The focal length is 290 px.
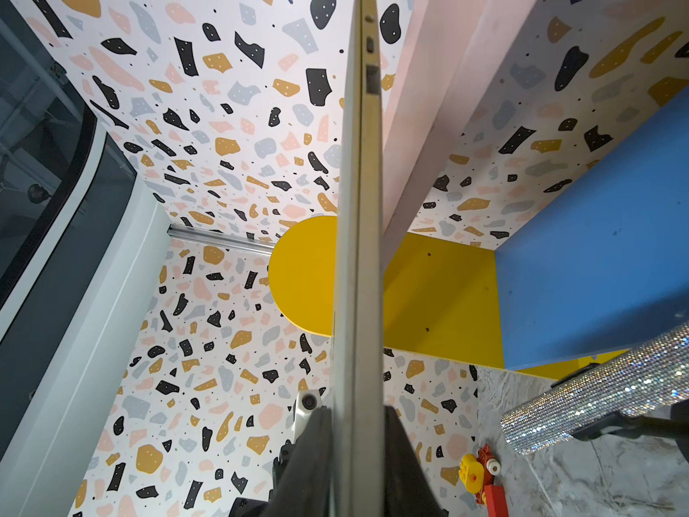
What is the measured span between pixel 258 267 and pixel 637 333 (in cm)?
83.3

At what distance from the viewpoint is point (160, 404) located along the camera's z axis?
2.527 feet

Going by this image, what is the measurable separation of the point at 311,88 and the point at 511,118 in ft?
0.962

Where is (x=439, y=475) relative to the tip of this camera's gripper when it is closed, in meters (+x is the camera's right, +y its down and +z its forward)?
(0.245, 0.475, 0.650)

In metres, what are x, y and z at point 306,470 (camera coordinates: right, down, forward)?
(-0.009, 0.046, 0.068)

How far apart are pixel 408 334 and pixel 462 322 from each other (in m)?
0.097

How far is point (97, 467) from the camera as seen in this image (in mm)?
717

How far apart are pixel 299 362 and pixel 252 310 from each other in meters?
0.195

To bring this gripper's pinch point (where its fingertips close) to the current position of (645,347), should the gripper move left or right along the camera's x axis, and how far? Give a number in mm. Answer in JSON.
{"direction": "right", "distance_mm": 219}

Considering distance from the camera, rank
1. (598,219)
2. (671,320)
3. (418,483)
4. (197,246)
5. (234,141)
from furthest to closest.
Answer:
(197,246) → (234,141) → (598,219) → (671,320) → (418,483)

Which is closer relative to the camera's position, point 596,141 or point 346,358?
point 346,358

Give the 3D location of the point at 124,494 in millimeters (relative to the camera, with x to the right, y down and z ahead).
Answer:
(-513, 514, 700)

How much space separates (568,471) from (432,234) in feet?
1.554

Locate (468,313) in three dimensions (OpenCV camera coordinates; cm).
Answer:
(20.8, 8.5, 47.8)

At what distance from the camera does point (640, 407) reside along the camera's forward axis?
20.8cm

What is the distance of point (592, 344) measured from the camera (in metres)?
0.308

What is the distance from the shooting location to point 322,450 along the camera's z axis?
0.076 meters

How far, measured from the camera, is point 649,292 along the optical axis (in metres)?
0.259

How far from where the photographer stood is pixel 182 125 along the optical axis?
21.42 inches

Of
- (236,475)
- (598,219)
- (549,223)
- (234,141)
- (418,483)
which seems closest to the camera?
(418,483)

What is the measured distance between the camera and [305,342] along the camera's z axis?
0.841m

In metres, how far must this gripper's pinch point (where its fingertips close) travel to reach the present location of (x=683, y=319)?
0.310

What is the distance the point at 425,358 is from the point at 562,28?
741mm

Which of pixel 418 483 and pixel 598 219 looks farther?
pixel 598 219

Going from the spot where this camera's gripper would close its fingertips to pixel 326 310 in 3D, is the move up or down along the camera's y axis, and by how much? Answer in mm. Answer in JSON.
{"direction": "down", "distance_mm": 25}

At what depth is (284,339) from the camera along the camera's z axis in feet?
2.759
